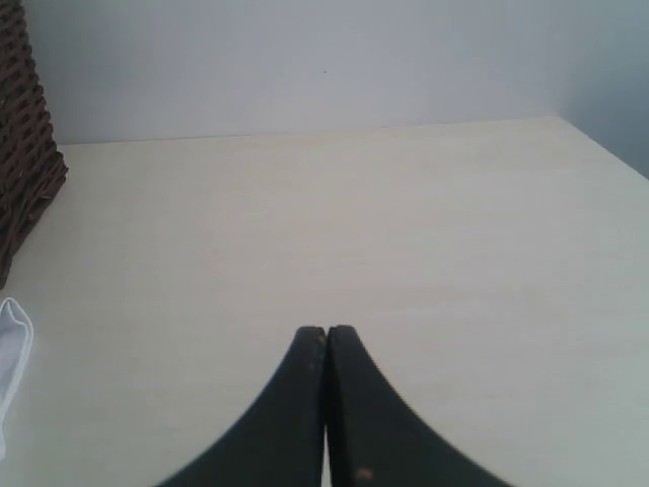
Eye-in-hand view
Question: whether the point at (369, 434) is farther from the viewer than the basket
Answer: No.

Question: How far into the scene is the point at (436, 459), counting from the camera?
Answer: 6.7cm.

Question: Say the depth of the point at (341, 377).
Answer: 9.1cm.

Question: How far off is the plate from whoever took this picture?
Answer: Not found.

